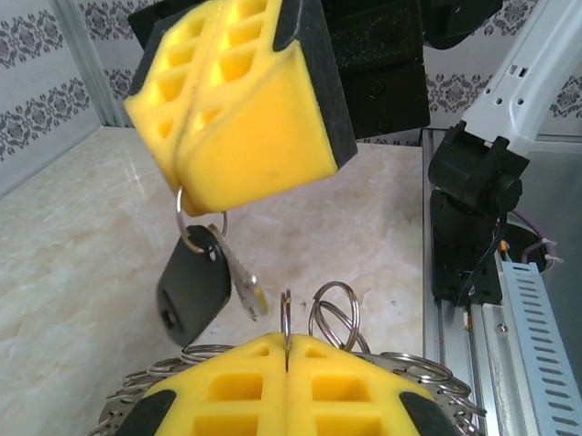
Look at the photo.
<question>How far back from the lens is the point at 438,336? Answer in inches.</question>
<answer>14.6 inches</answer>
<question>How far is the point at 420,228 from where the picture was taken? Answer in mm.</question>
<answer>493 millimeters</answer>
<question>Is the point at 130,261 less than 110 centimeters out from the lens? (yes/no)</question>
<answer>yes</answer>
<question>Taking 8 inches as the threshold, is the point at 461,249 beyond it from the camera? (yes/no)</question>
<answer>yes</answer>
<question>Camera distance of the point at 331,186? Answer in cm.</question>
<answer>58.1 centimeters</answer>
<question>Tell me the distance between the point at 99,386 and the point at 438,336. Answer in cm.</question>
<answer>34.5 centimeters</answer>
